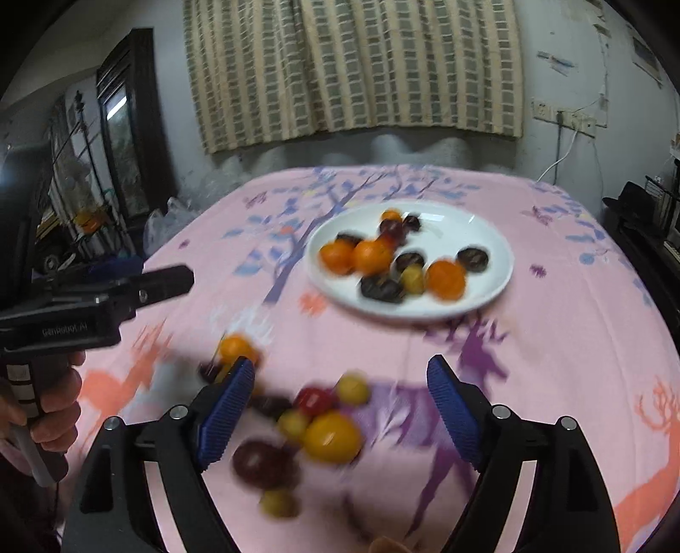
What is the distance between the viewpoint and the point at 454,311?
210 mm

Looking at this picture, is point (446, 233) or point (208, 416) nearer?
point (208, 416)

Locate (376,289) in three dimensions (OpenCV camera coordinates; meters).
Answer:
(0.033, 0.000, 0.250)

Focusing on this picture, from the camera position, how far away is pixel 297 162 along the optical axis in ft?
3.58

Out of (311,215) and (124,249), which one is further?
(124,249)

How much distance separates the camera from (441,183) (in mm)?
503

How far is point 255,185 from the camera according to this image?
2.117ft

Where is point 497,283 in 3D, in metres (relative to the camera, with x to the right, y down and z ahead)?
(0.163, -0.007, 0.240)

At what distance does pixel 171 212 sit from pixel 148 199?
40.1cm

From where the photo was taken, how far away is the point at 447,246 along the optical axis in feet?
1.10

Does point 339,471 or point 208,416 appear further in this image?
point 339,471

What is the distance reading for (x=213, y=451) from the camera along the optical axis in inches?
2.55

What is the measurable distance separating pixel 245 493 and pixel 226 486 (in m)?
0.02

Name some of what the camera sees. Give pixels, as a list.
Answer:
- dark framed cabinet (123, 123)

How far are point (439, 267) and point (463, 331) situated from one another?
0.07m

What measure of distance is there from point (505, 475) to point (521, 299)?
0.26 meters

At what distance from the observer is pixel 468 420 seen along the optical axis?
7.2 centimetres

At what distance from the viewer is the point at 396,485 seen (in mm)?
140
